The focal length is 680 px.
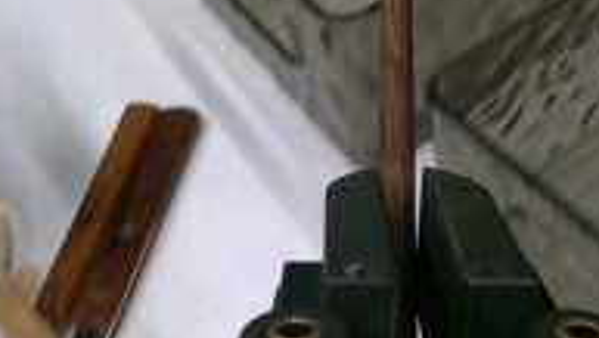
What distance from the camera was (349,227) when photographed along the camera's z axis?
0.086 meters

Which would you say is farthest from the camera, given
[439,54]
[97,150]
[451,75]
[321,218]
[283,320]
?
[97,150]

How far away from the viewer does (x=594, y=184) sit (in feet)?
0.761

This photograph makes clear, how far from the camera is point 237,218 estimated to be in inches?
10.03

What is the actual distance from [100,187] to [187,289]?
56 millimetres

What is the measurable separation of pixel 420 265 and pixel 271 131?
190mm

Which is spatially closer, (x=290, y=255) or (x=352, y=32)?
(x=352, y=32)

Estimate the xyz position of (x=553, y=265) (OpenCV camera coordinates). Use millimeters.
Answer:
(62, 23, 160)

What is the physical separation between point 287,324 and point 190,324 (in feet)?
0.555

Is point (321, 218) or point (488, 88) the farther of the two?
point (321, 218)

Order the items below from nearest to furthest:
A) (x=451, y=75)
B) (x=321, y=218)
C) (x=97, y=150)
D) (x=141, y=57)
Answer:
(x=451, y=75), (x=321, y=218), (x=97, y=150), (x=141, y=57)

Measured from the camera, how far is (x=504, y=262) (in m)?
0.076

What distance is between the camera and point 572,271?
154 millimetres

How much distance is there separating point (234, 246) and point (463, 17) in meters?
0.114

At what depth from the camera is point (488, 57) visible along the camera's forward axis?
18.2cm

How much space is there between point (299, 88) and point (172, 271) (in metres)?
0.086

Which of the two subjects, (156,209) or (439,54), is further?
(156,209)

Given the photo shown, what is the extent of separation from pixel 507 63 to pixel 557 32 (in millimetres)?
19

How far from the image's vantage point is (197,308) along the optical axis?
23.5cm

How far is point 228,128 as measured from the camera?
28.4cm

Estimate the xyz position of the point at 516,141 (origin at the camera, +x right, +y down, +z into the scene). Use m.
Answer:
(0.072, -0.009, 0.220)

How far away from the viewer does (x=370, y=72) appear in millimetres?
215

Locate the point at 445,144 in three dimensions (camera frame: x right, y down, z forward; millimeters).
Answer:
(39, -7, 179)
